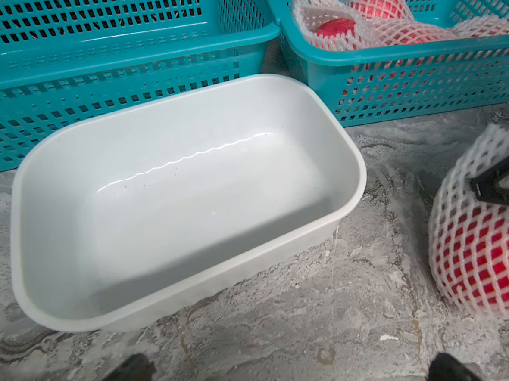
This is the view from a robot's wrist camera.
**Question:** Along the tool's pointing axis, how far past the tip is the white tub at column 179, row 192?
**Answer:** 19.4 cm.

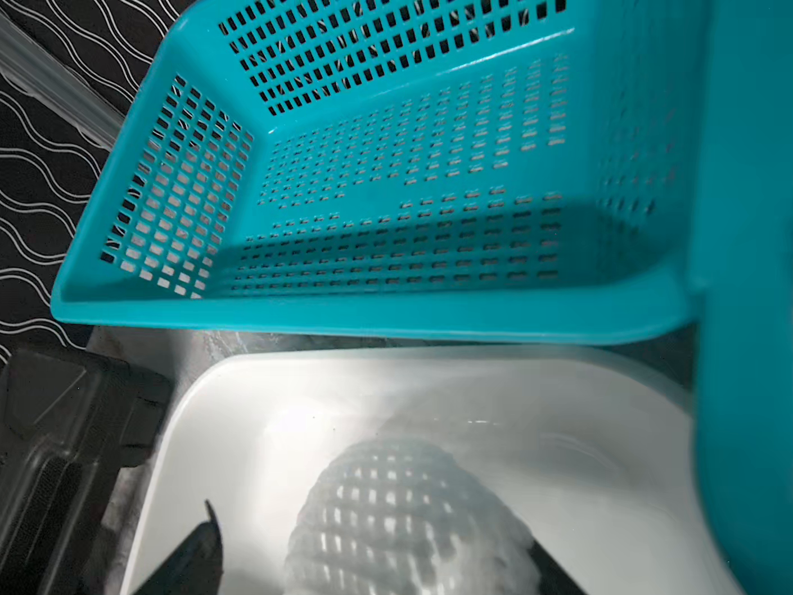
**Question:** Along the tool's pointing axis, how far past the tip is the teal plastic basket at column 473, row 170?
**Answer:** 20.6 cm.

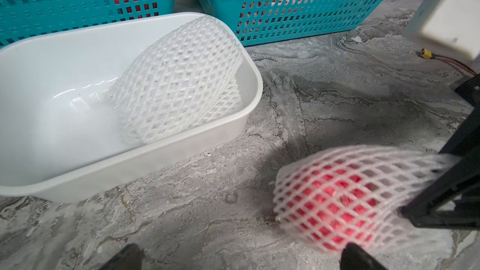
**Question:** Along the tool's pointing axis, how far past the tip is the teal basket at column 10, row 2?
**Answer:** 16.9 cm.

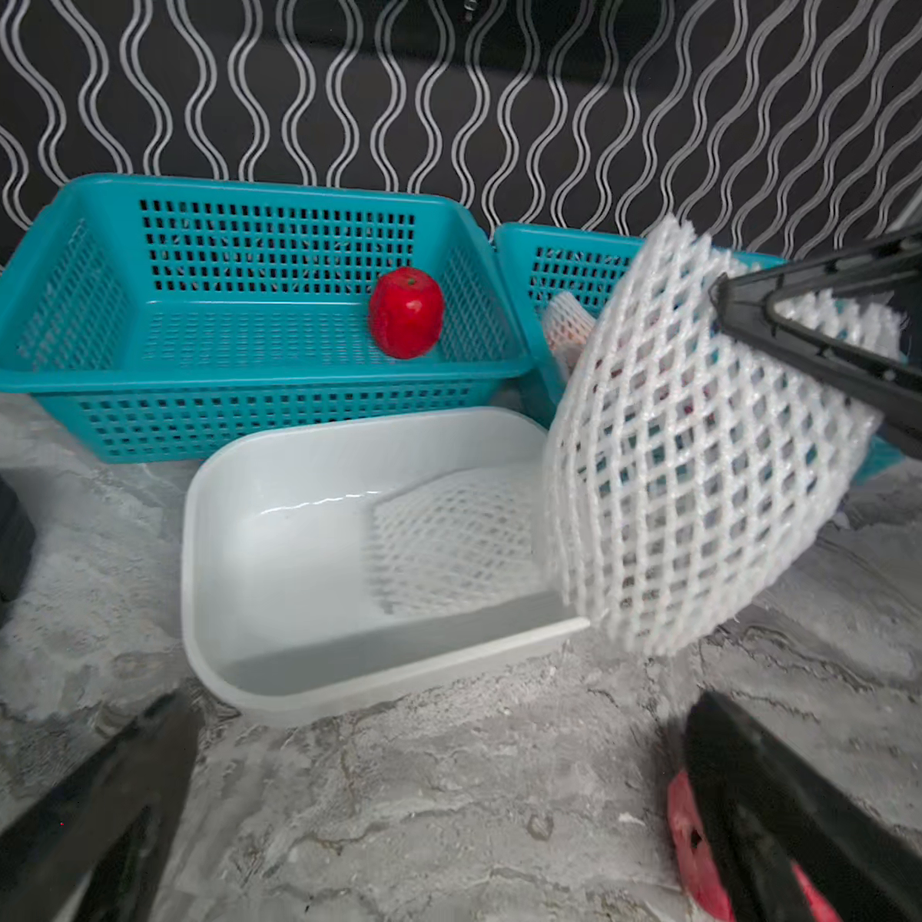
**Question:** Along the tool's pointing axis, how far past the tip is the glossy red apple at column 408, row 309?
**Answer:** 40.0 cm.

